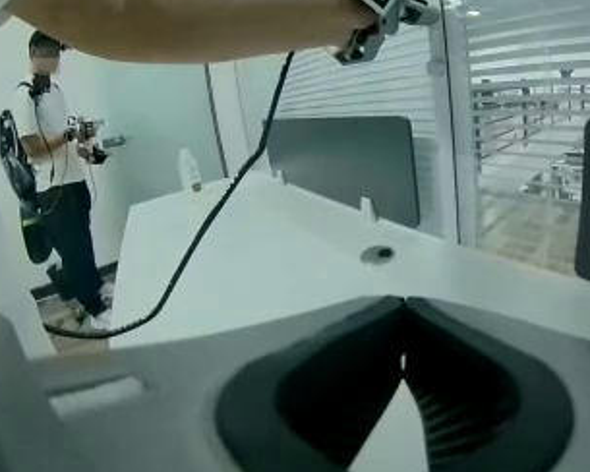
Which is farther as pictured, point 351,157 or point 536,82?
point 351,157

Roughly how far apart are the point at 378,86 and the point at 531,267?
457mm

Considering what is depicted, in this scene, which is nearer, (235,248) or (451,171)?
(451,171)

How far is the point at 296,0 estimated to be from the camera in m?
0.26

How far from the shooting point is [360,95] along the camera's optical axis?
59.3 cm

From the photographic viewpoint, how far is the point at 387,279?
47.9cm

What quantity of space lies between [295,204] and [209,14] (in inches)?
27.23

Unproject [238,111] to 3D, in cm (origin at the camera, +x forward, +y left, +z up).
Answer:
(148.9, 31.9, 62.3)

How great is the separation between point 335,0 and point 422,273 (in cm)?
42.5

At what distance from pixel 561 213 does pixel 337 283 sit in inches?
14.78

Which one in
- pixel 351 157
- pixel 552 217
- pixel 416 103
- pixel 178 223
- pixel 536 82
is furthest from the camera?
pixel 178 223

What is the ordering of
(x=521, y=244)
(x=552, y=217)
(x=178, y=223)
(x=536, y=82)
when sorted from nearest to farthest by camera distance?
(x=536, y=82) < (x=552, y=217) < (x=521, y=244) < (x=178, y=223)

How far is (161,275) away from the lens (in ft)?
2.30

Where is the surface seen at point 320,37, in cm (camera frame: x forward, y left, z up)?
(29.9, -1.6, 23.1)

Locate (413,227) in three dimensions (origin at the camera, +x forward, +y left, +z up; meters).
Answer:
(0.574, -0.237, 0.011)

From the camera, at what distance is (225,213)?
0.98m

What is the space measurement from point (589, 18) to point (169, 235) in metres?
1.07

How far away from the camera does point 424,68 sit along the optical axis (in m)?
0.41

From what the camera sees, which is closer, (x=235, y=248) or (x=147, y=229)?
(x=235, y=248)

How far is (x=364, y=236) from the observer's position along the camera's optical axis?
62.4cm

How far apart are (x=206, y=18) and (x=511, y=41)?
1.288 ft

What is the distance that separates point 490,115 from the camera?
13.49 inches

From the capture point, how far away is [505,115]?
1.051 ft
